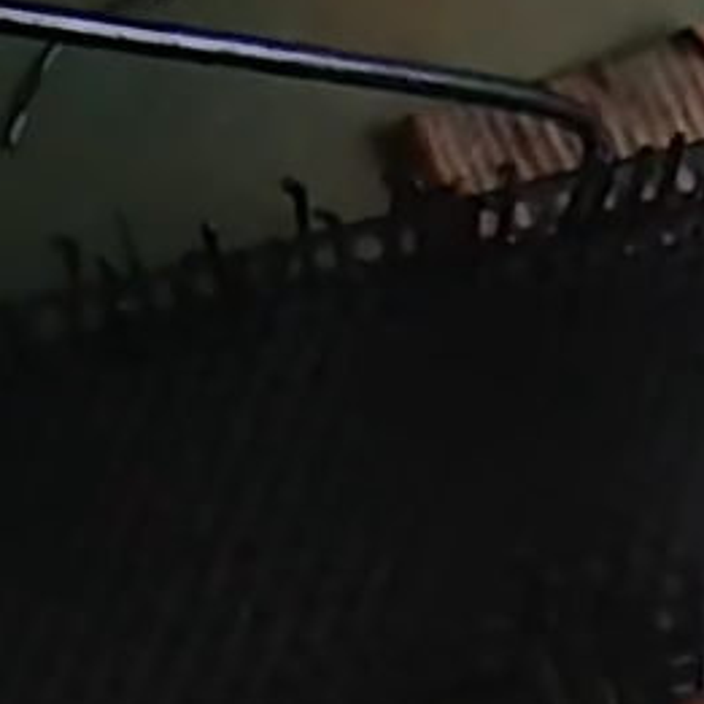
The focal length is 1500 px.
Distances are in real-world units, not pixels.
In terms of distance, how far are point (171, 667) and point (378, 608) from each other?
56 mm

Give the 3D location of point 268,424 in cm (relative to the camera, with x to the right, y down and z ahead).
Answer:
(-2.3, 2.0, 40.7)

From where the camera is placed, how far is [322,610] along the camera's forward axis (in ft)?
1.263

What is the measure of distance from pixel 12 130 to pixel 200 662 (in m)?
0.231

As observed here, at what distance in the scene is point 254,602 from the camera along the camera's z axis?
389 millimetres

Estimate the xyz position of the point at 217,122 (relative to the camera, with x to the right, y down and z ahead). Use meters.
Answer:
(-0.048, -0.081, 0.528)

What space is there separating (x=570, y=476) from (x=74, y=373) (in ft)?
0.456

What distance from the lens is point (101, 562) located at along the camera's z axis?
397 millimetres

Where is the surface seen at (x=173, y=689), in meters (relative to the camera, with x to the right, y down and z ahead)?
(-0.046, 0.087, 0.383)

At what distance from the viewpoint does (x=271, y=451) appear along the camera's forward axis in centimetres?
40.5

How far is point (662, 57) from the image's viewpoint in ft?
1.785

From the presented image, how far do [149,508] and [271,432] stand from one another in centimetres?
3.9

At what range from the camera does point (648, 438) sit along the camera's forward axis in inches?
16.53

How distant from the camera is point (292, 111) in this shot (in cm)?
53.0

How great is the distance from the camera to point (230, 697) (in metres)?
0.382

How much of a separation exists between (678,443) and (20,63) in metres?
0.266

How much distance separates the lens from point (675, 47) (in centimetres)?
54.4

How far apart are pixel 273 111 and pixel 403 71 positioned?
0.144 m
